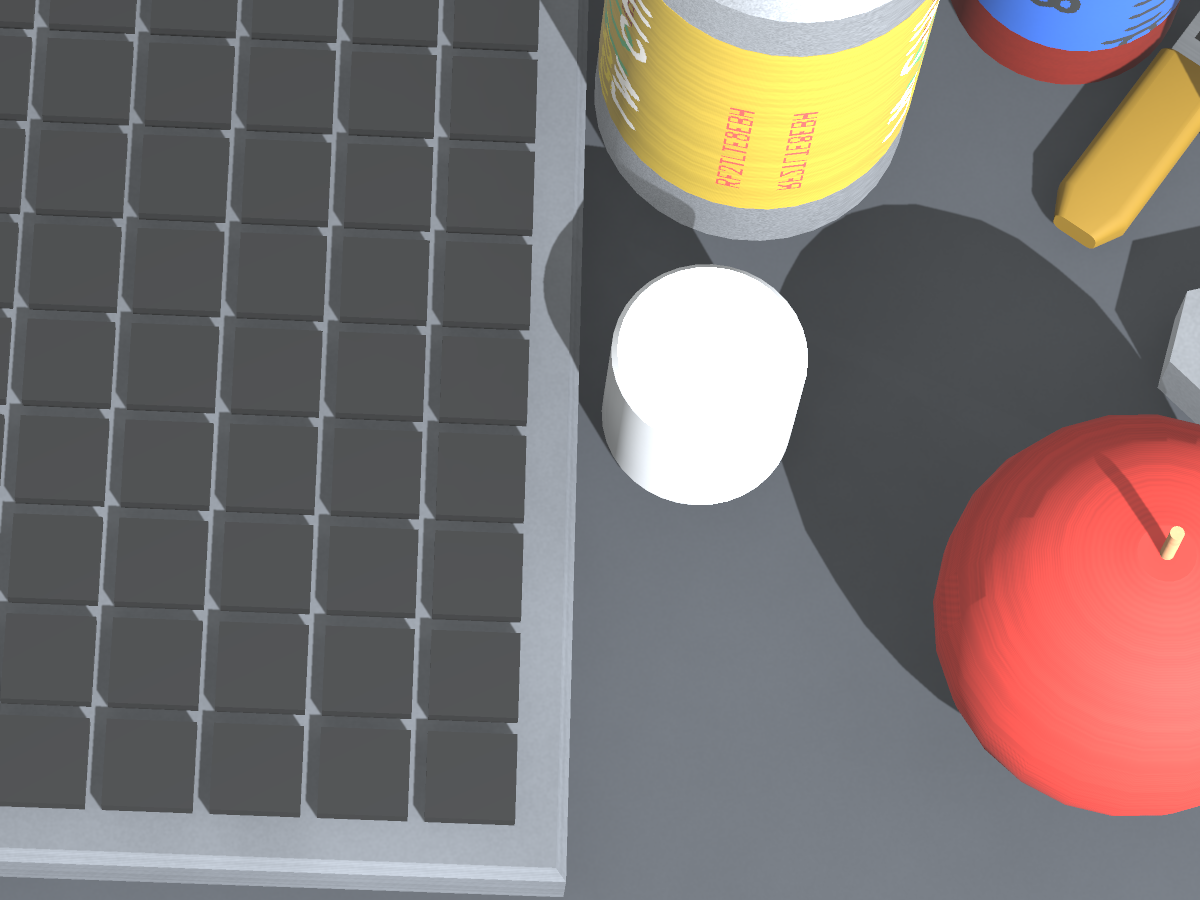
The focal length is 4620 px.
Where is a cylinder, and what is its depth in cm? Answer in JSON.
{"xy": [703, 384], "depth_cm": 83.2}
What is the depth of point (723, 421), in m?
0.829
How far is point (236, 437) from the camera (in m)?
0.839
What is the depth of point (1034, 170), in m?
0.886
